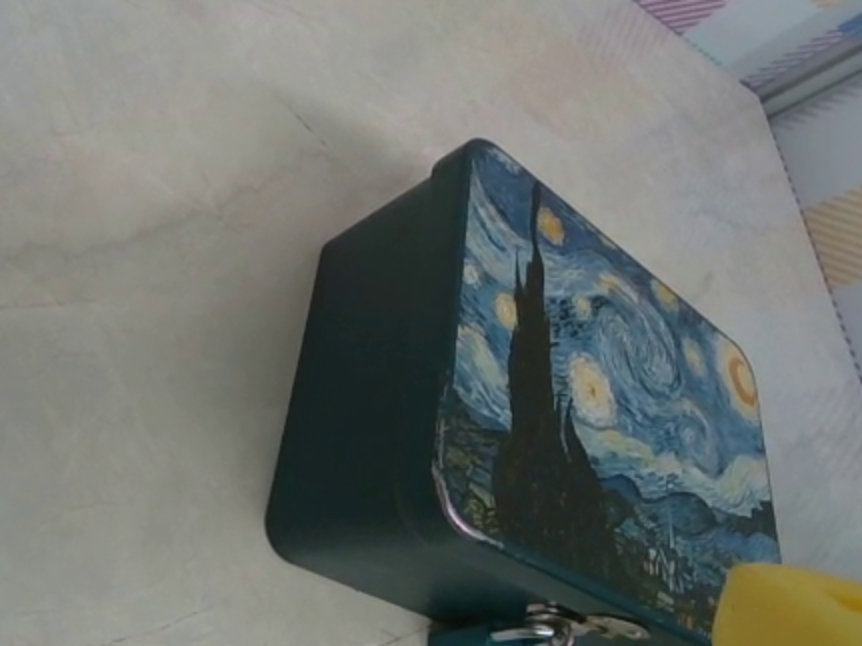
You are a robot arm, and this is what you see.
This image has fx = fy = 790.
Q1. On which side of the padlock, left or right as the camera sees it, should a brace go so it doesn't tip when the gripper pulls it sideways?
A1. Left

Q2. With the picture turned half a revolution, where would the padlock lie relative to the gripper, left or right?
A2. Left

